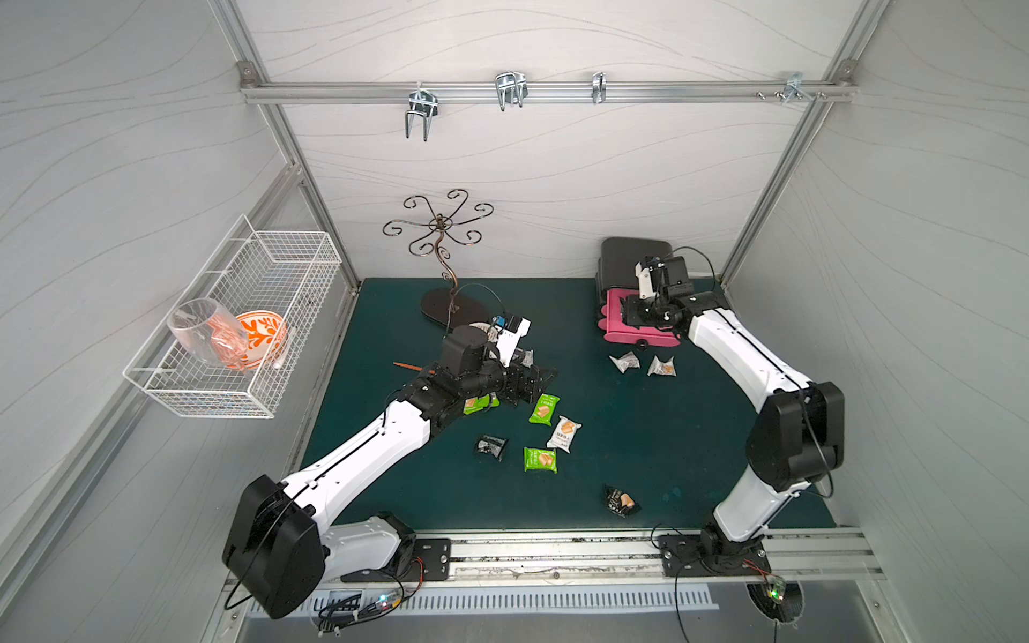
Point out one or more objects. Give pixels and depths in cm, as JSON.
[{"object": "white cookie packet near drawer", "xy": [629, 359], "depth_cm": 102.0}, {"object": "white cookie packet", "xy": [562, 436], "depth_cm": 89.9}, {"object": "white cookie packet", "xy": [666, 367], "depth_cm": 100.7}, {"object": "orange patterned bowl", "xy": [266, 332], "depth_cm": 68.8}, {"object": "horizontal aluminium rail", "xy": [250, 90], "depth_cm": 78.4}, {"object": "clear glass cup", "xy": [198, 324], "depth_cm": 49.3}]
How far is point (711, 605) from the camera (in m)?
0.71
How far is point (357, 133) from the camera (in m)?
0.93
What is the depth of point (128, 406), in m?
0.53
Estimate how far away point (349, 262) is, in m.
1.21
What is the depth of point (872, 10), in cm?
73.1
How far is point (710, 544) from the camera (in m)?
0.67
